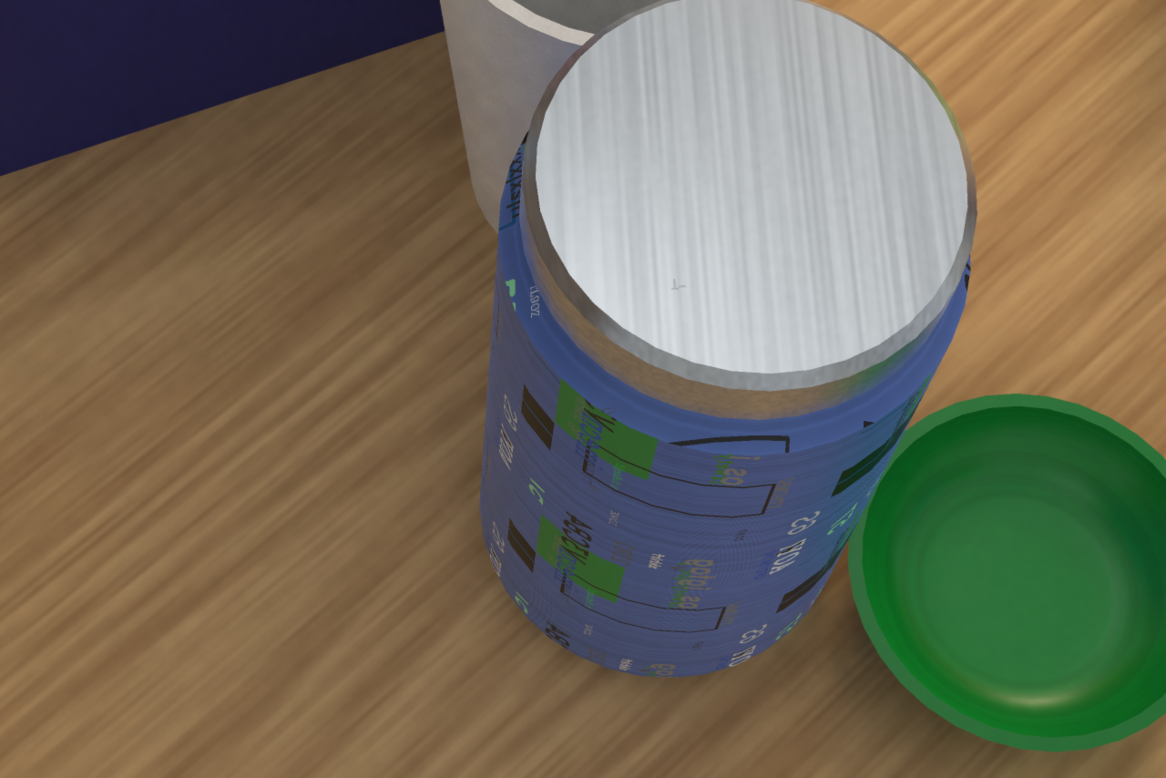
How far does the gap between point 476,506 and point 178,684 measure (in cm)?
7.4

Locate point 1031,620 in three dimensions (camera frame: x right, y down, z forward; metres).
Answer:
(0.096, 0.050, 0.467)

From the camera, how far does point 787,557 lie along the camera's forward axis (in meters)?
0.396

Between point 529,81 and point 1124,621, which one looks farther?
point 1124,621

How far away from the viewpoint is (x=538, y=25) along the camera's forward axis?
0.393 m

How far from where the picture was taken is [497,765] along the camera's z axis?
0.450 metres

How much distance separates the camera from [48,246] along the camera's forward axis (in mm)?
492

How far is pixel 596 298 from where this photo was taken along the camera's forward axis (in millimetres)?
330

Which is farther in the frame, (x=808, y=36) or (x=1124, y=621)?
(x=1124, y=621)

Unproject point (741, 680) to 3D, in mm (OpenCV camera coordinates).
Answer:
(33, 62, 461)

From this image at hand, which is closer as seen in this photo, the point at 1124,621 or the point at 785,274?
the point at 785,274

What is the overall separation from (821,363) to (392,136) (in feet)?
0.674

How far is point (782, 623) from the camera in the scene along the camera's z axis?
1.459ft

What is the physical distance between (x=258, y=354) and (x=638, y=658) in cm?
11.2

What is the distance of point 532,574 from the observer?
433 mm

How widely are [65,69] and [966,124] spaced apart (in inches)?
8.26

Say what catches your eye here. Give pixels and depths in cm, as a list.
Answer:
- bowl [1020,571]: 47.1 cm

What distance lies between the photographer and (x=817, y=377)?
1.079 ft
